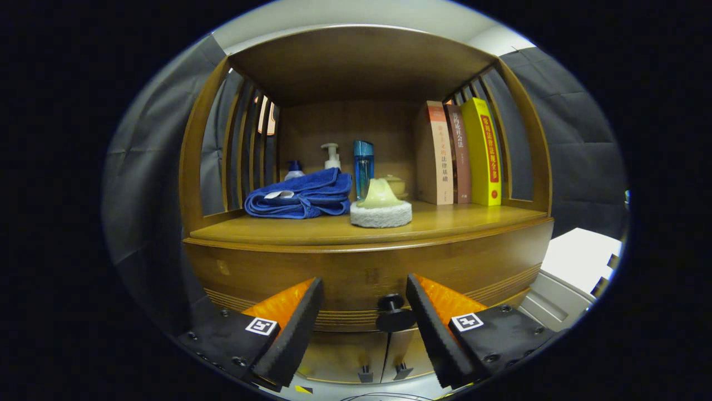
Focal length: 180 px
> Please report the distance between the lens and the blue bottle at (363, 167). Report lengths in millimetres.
481
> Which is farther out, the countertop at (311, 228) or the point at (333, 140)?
point at (333, 140)
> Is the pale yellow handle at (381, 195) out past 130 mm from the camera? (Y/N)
Y
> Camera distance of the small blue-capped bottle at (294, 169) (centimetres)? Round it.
50
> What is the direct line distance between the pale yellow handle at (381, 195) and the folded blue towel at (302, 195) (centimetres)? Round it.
13
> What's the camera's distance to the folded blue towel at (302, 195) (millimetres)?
279
